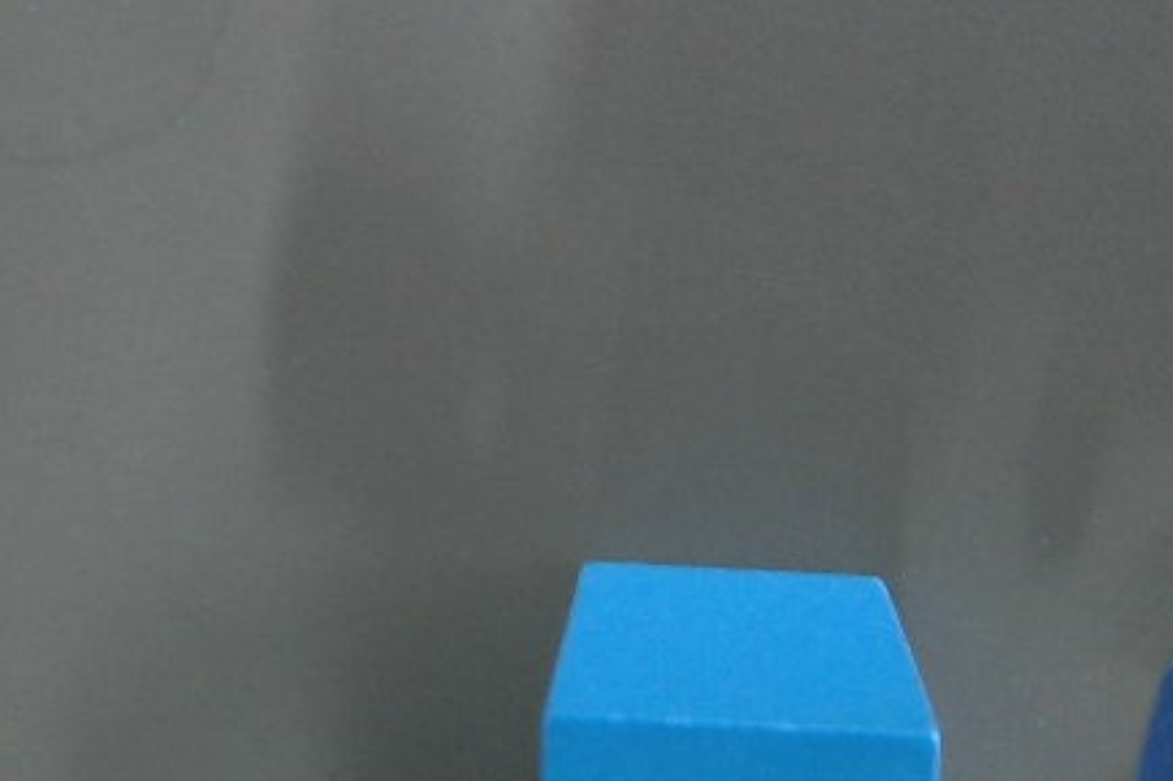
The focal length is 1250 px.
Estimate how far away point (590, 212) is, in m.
0.196
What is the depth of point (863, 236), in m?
0.193
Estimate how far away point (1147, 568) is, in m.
0.196
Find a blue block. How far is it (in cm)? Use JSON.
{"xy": [741, 722], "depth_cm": 15.0}
